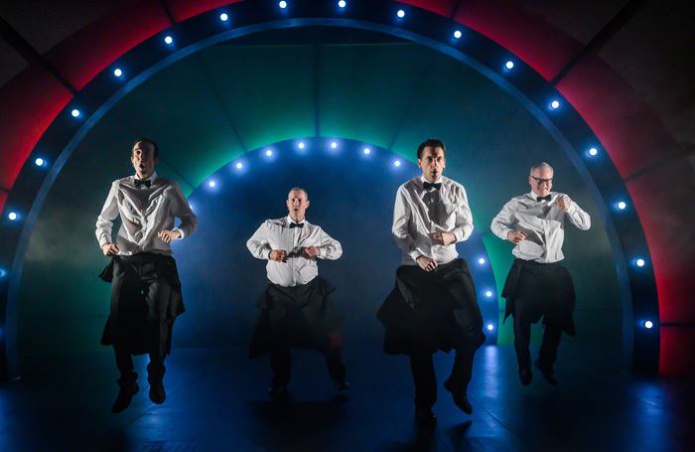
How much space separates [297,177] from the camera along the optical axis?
6793 mm

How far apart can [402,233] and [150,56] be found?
330 centimetres

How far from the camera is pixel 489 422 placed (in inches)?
123

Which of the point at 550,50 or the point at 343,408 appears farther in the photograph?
the point at 550,50

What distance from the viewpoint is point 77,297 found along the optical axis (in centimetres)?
587

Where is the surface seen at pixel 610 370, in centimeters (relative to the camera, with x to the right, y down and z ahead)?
(288, 158, 480)

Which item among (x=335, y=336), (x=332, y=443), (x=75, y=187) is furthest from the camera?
(x=75, y=187)

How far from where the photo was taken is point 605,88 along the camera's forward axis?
4625 mm

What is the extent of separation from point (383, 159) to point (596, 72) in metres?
3.05

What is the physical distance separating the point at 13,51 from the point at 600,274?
7.10 metres

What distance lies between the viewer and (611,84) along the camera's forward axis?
4.60 meters

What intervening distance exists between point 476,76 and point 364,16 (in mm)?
2141

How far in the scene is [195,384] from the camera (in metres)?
4.29

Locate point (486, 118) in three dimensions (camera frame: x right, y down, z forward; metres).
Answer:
(1.97, -1.52, 6.18)

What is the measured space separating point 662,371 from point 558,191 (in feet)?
7.83

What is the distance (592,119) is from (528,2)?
1426 millimetres

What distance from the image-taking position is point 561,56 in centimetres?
470

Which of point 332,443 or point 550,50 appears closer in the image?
point 332,443

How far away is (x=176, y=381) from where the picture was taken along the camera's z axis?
443cm

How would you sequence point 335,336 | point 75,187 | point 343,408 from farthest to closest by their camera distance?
point 75,187
point 335,336
point 343,408

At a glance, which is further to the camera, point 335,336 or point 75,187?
point 75,187

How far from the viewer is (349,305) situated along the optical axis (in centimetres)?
663

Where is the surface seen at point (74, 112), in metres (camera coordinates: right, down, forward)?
(-2.79, -1.16, 4.47)
